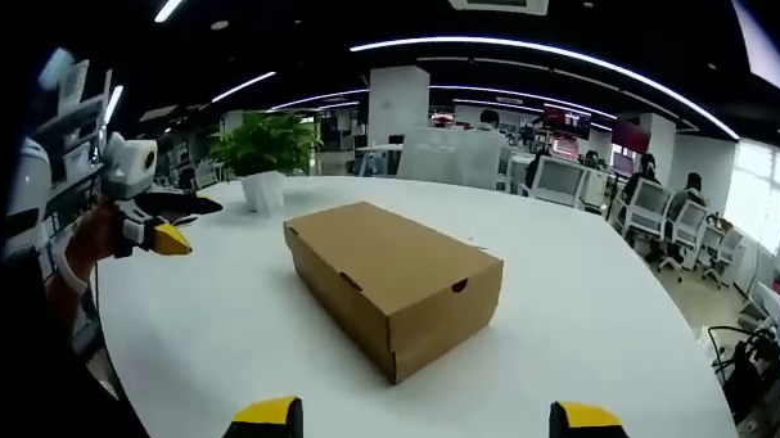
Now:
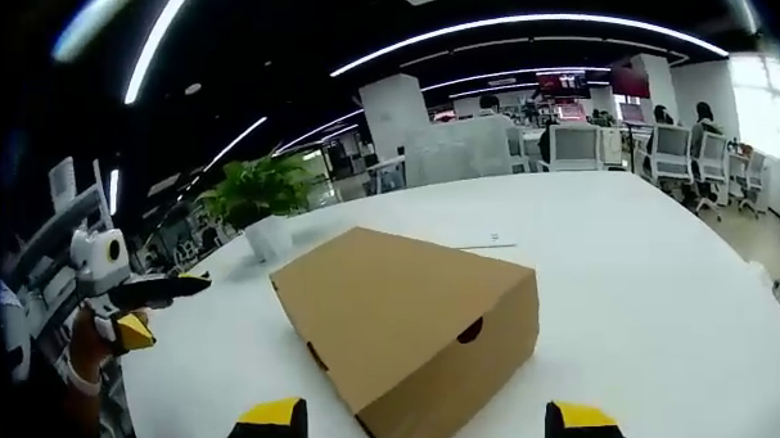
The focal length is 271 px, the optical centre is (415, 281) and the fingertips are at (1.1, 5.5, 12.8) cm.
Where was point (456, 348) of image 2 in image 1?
[448, 294]
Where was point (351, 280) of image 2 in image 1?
[368, 239]
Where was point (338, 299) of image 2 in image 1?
[360, 249]
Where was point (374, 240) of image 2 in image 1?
[380, 215]
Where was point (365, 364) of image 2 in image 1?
[390, 289]
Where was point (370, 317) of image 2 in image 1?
[388, 264]
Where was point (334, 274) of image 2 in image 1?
[352, 232]
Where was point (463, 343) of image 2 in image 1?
[454, 292]
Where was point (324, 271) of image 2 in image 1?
[342, 228]
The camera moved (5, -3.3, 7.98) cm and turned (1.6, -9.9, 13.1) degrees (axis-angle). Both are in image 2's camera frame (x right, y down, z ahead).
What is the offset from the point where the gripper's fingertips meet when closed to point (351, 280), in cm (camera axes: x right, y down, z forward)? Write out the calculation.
Same point in image 1: (368, 239)
Lens distortion: small
Corrected for the turn = (368, 239) rotated by (-1.6, 9.9, -13.1) degrees = (408, 254)
Parallax in x = 408 - 351 = 57 px
Pixels from centre = 408 - 415 = -7 px
Depth = (focal length * move right - pixels from centre * move ahead) / parallax = (271 * 5 - (-7) * 7.98) / 57 = (1355 - (-55.86)) / 57 = 1410.86 / 57 = 24.8 cm
Right of the camera = (x - centre x) * depth / focal length = (351 - 415) * 24.8 / 271 = -5.9 cm
Down from the camera = (y - centre y) * depth / focal length = (280 - 281) * 24.8 / 271 = -0.1 cm
From the fingertips = (right, down, depth) - fingertips = (-5.9, -0.1, 24.8) - (1.1, 5.5, 12.8) = (-7.0, -5.6, 12.0) cm
Would closing now pinch that exact spot? no
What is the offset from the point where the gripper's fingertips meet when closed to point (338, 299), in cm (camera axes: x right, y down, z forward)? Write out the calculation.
Same point in image 1: (360, 249)
Lens distortion: small
Corrected for the turn = (360, 249) rotated by (-1.6, 9.9, -13.1) degrees = (402, 265)
Parallax in x = 402 - 338 = 64 px
Pixels from centre = 402 - 415 = -13 px
Depth = (focal length * move right - pixels from centre * move ahead) / parallax = (271 * 5 - (-13) * 7.98) / 64 = (1355 - (-103.74)) / 64 = 1458.74 / 64 = 22.8 cm
Right of the camera ≈ -6.7 cm
Down from the camera ≈ 1.6 cm
From the fingertips = (right, down, depth) - fingertips = (-6.7, 1.6, 22.8) - (1.1, 5.5, 12.8) = (-7.8, -3.9, 10.0) cm
Would closing now pinch that exact spot? no
